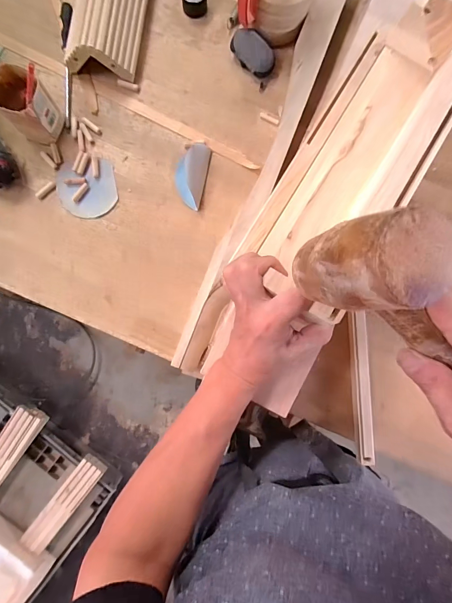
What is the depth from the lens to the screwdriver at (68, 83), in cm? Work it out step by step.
Edges: (66, 2), (66, 128)
True size parallel to the image plane ≈ 24.0 cm
Apparent size = 128 - 2 = 126 px
Focal length ≈ 320 px
Depth = focal length * true size / apparent size = 320 * 24.0 / 126 = 61.0 cm
